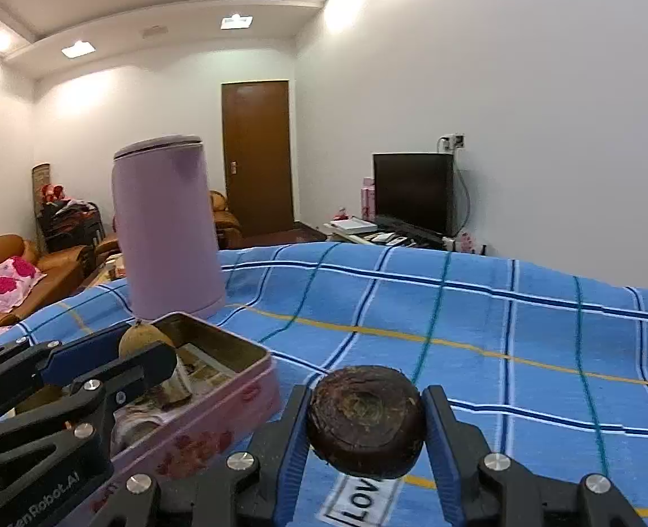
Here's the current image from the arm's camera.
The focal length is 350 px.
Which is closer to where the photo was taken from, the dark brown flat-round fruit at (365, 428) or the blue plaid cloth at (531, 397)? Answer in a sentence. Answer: The dark brown flat-round fruit is nearer the lens.
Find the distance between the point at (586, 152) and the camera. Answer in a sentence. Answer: The depth is 1.045 meters.
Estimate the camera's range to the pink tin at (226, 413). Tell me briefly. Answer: Depth: 0.209 meters.
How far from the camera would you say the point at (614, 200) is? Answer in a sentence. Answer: It's about 0.960 meters away.
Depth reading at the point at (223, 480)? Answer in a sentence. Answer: It's about 0.065 meters away.
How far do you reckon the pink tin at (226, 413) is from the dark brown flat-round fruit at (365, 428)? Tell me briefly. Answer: ~0.146 meters
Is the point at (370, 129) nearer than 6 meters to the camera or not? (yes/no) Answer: Yes
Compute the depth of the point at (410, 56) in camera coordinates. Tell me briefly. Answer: Roughly 1.979 meters.
